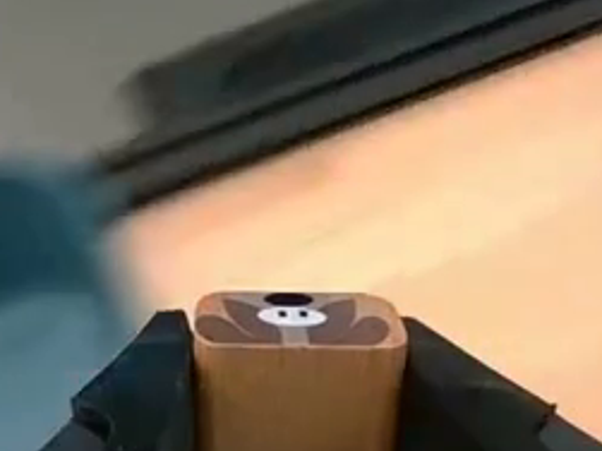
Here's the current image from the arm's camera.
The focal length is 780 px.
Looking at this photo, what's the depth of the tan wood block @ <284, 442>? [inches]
about 3.6 in
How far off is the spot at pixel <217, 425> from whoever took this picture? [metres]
about 0.090 m
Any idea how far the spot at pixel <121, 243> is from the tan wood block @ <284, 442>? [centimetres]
about 21.2 cm
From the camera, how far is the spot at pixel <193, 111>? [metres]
about 0.296 m
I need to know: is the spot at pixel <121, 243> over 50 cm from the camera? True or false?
false
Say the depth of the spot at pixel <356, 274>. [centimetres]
about 29.0 cm
